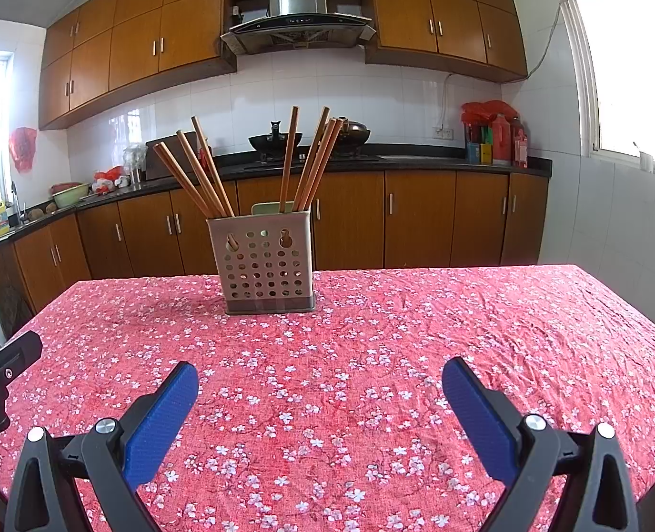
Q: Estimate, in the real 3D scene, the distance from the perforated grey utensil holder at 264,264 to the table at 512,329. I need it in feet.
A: 1.2
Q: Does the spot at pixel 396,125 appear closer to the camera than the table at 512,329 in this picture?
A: No
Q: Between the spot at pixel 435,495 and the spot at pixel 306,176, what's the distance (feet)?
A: 1.1
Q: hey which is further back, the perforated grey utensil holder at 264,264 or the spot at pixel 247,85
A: spot at pixel 247,85
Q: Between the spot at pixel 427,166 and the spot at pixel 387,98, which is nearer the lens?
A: spot at pixel 427,166
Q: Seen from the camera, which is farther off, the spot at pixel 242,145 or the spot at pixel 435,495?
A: spot at pixel 242,145
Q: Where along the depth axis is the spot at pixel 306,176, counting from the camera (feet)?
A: 1.1
